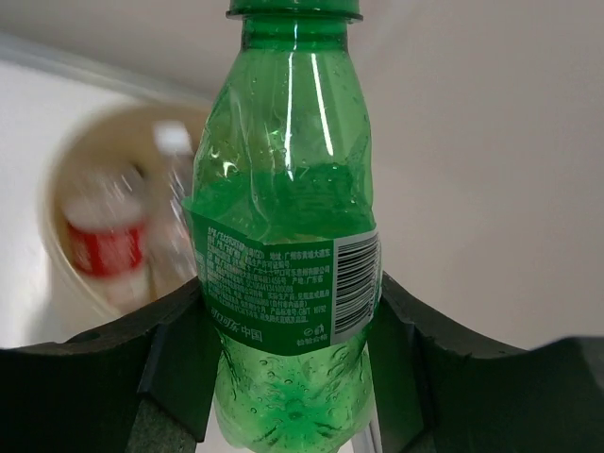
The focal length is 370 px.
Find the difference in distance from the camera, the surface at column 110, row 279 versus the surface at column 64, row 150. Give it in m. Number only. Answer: 0.048
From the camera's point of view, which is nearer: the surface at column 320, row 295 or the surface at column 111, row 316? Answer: surface at column 320, row 295
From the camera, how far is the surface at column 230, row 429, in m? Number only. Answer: 0.123
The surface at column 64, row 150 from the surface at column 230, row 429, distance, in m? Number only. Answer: 0.248
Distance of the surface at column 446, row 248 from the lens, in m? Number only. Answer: 0.523
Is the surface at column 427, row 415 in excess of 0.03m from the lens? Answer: yes
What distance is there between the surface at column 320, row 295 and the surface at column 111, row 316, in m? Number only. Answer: 0.215
